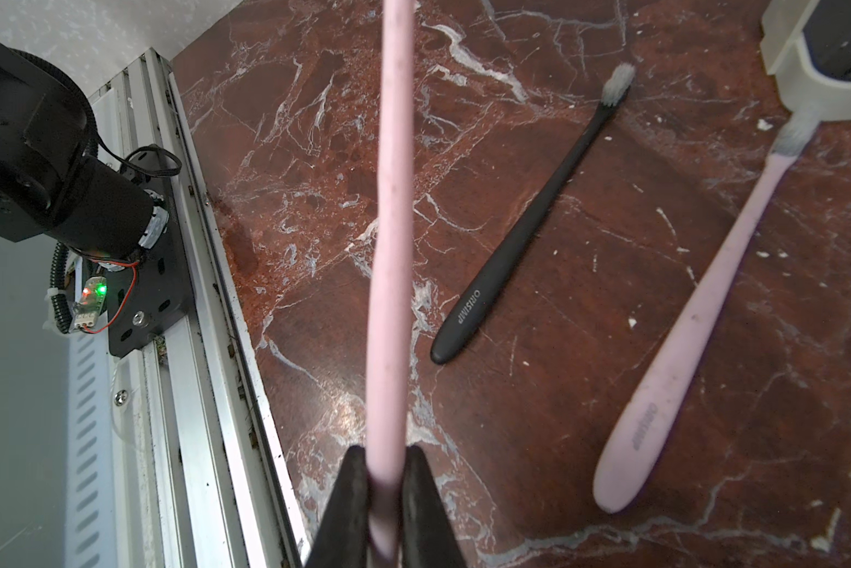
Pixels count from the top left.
How far does the hand need to go straight ahead to be even with the black toothbrush at pixel (471, 308), in metres?
Answer:
approx. 0.092 metres
Compute the distance between the fingertips and the pink toothbrush at pixel (635, 442). (Unit: metres)
Answer:
approx. 0.109 metres
With a tolerance of 0.02 metres, is the gripper pointed at the black toothbrush at pixel (471, 308)?
Answer:
no
